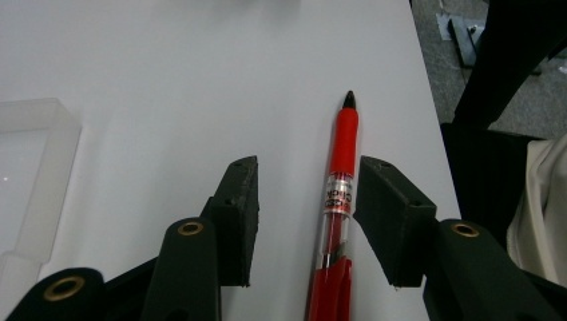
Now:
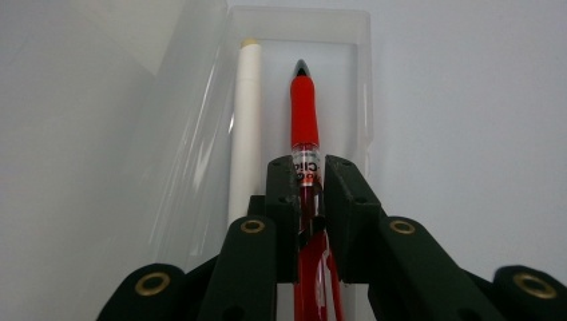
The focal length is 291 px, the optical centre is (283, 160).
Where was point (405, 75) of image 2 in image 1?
[127, 149]
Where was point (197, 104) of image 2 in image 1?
out of view
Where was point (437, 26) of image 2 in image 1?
[170, 89]
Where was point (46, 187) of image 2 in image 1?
out of view
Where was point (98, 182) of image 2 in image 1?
out of view
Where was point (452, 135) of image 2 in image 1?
[161, 207]
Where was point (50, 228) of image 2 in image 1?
out of view
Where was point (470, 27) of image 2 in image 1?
[201, 86]
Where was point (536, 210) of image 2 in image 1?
hidden
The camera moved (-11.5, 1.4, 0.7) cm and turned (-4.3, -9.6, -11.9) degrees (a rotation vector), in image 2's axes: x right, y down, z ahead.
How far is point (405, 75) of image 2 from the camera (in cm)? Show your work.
In image 1: (127, 149)
Lens distortion: small
Corrected for the turn = (127, 149) rotated by (4.3, 9.6, 11.9) degrees = (191, 103)
Parallax in x = 191 - 405 = -214 px
Pixels from centre = 191 - 283 = -92 px
Depth = (focal length · move right - pixels from centre · move ahead) / parallax = (291 · (-11.5) - (-92) · 0.7) / (-214) = (-3346.5 - (-64.4)) / (-214) = -3282.1 / (-214) = 15.3 cm
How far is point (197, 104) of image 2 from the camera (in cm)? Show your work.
In image 1: out of view, so can't triangulate
Depth ≈ 14.9 cm
